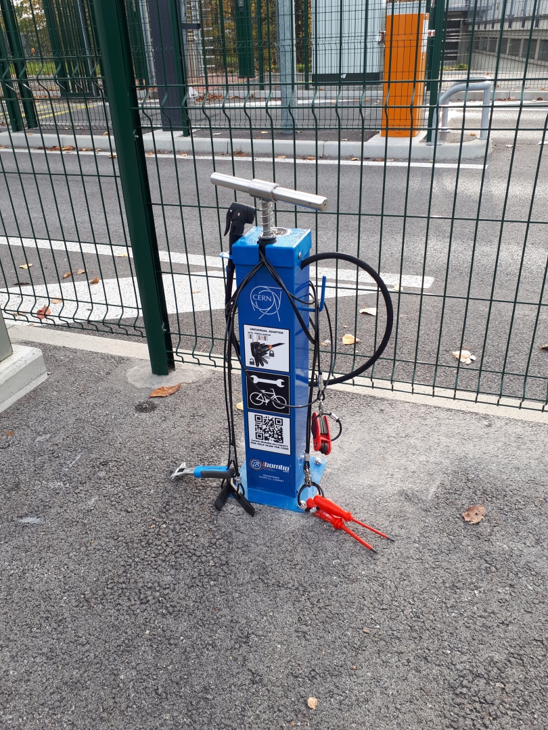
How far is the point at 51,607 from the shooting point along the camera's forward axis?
88.7 inches

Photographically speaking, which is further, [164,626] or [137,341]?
[137,341]

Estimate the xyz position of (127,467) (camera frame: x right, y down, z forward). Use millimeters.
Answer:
(-752, 526, 2973)

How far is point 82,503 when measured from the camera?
2756 mm

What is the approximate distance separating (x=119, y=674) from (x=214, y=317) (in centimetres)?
287

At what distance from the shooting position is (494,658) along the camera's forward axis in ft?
6.56

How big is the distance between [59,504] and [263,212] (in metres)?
1.69

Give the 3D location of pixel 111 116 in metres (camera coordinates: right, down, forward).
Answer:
(-0.84, -1.29, 3.01)

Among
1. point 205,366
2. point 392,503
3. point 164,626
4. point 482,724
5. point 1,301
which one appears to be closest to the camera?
point 482,724

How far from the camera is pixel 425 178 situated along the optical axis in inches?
320

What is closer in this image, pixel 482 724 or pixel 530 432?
pixel 482 724

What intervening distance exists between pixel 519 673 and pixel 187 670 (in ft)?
3.70

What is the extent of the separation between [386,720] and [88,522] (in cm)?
151

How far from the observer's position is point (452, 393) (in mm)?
3410

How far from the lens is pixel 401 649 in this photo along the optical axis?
204 cm

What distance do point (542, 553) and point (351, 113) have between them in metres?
11.5

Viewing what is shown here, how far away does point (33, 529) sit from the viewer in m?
2.62

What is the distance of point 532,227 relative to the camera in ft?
19.3

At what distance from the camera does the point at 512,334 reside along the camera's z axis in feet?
13.2

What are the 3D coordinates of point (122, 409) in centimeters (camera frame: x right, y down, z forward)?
(-90, 27, 342)

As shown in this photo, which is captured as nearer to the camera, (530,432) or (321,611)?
(321,611)

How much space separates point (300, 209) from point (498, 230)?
2.07 meters

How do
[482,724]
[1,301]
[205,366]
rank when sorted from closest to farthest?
[482,724], [205,366], [1,301]
